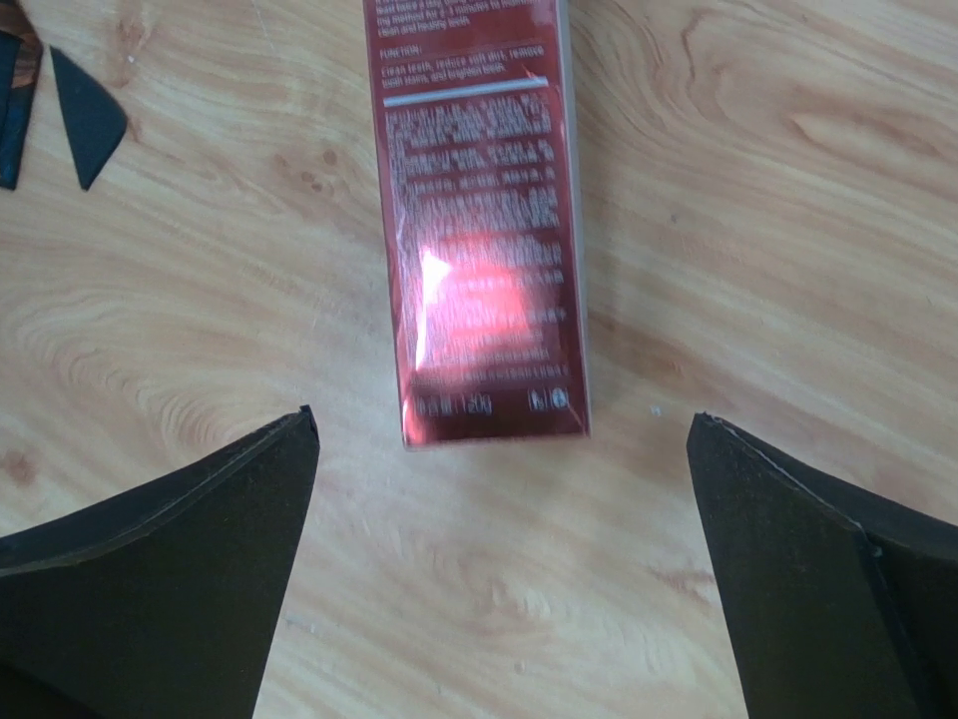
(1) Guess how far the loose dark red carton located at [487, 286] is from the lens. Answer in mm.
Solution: Roughly 185 mm.
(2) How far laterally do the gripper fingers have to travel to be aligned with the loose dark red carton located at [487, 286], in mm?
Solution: Left by 4 mm.
